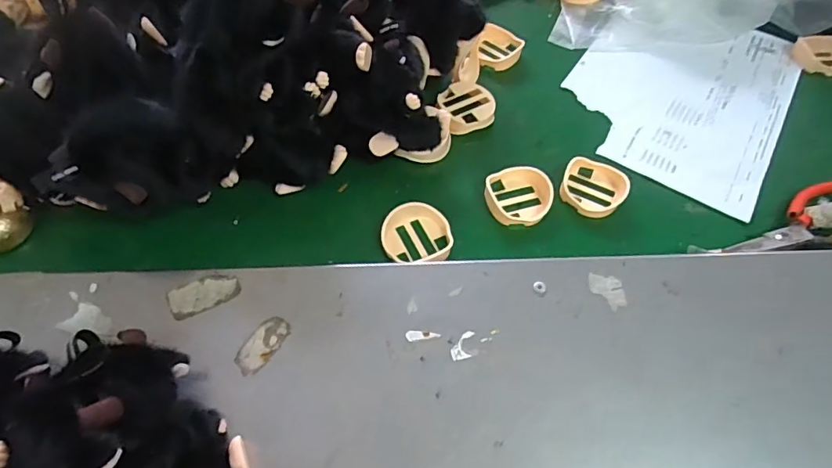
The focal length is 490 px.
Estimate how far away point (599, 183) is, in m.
0.43
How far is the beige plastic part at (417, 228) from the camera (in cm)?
40.9
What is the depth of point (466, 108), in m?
0.48
